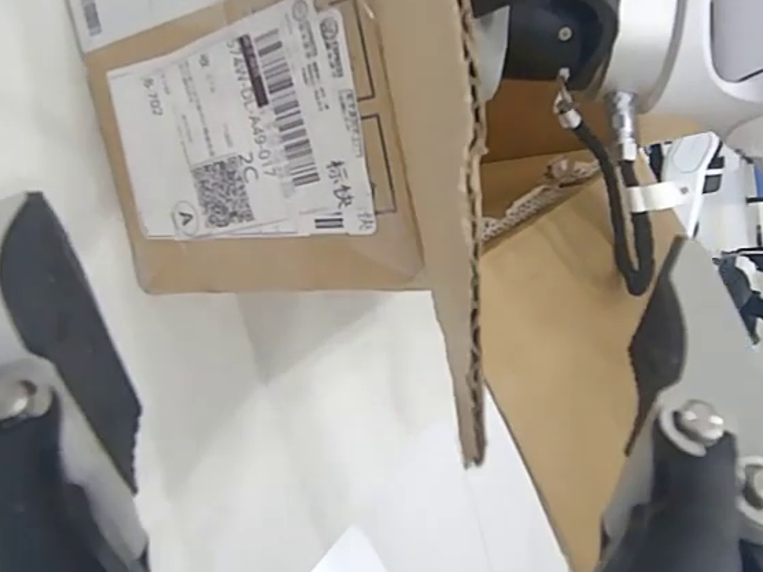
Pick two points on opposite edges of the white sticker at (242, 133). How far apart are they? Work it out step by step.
Physical span: about 7.6 cm
Edges: (220, 30), (264, 234)
Span in the image = sqrt((264 - 220)^2 + (234 - 30)^2) = 209 px
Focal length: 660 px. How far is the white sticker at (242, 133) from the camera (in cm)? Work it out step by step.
Distance = focal length * physical span / span in the image = 660 * 7.6 / 209 = 24.0 cm
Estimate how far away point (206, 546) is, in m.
0.33
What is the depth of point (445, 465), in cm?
167.1
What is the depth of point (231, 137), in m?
0.24
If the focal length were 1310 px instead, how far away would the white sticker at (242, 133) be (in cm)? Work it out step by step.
Distance = focal length * physical span / span in the image = 1310 * 7.6 / 209 = 47.6 cm
